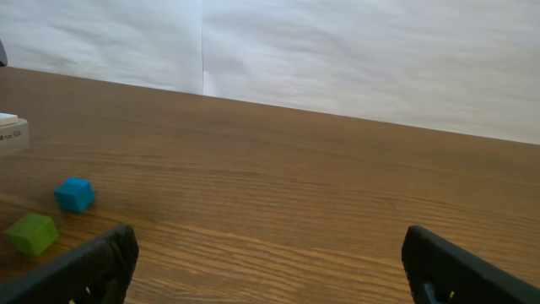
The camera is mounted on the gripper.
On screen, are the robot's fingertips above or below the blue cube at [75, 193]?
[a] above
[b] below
b
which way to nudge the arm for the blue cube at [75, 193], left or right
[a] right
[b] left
b
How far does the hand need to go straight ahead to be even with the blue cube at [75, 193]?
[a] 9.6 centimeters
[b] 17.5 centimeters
b
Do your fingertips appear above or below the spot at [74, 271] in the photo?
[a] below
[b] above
b
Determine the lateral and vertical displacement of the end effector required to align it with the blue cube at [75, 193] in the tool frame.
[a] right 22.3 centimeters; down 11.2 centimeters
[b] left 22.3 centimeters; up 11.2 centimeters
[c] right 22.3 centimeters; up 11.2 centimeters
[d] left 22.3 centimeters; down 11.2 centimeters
d
